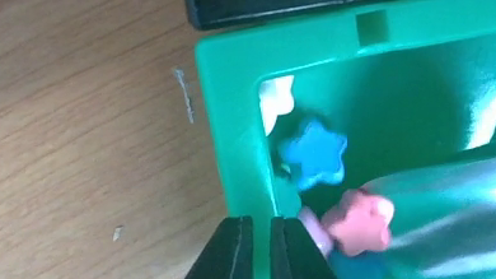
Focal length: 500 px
For alignment with the blue star at pixel (314, 152), would you move the gripper left or right? Tell me briefly.
Answer: Right!
What is the projected distance from the fingertips to the blue star at pixel (314, 152) along the approach direction? (Unit: centimetres) A rough figure will do. Tell me briefly.
Answer: Something like 7 cm.
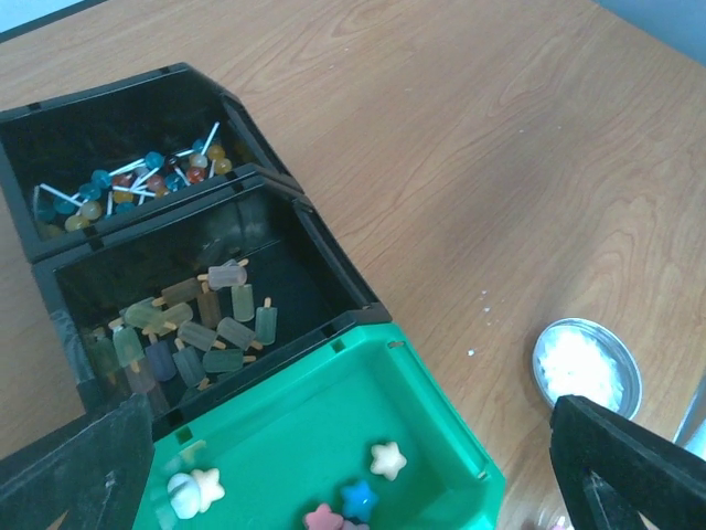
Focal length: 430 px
For alignment with the white star at pixel (388, 463), would you move the gripper left or right? Tell me briefly.
Answer: Right!
What is the projected distance from the fingertips to the blue star at pixel (361, 499) along the approach direction? (Unit: centimetres) A rough figure will do. Tell me briefly.
Answer: Something like 11 cm.
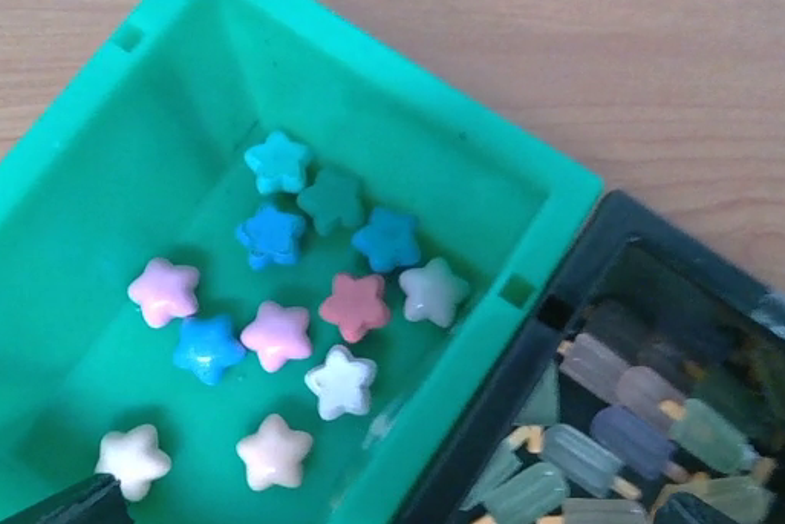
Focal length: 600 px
For alignment with the blue star at pixel (208, 348), would you move the gripper left or right? Tell me briefly.
Answer: Left!
What is the projected distance from the fingertips to the blue star at pixel (208, 348) along the approach direction? (Unit: centimetres) A rough figure will do. Tell me briefly.
Answer: Something like 10 cm.
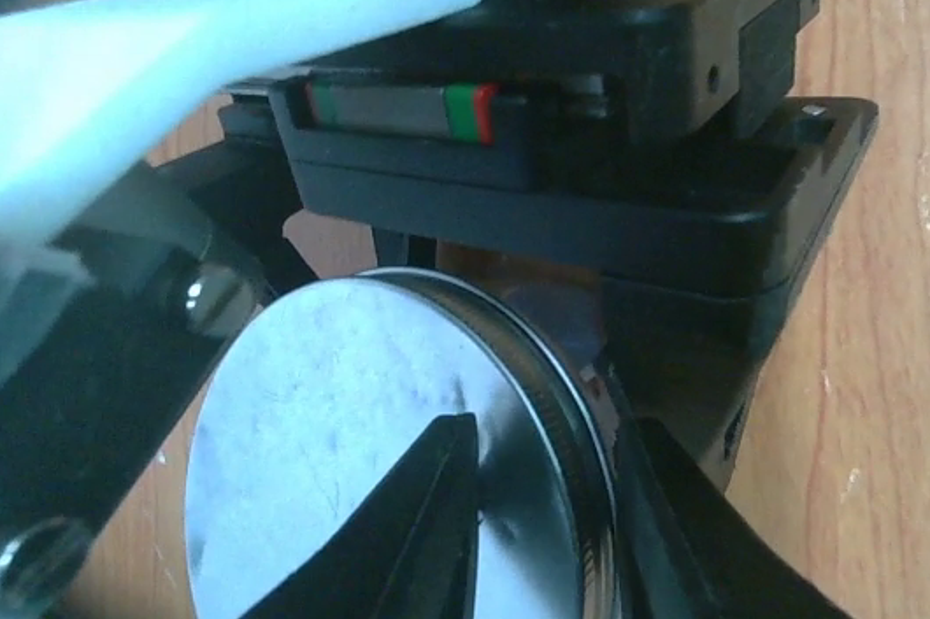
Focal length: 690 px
For alignment with the round silver lid at pixel (346, 367), would you move the gripper left or right? Tell me briefly.
Answer: Left!
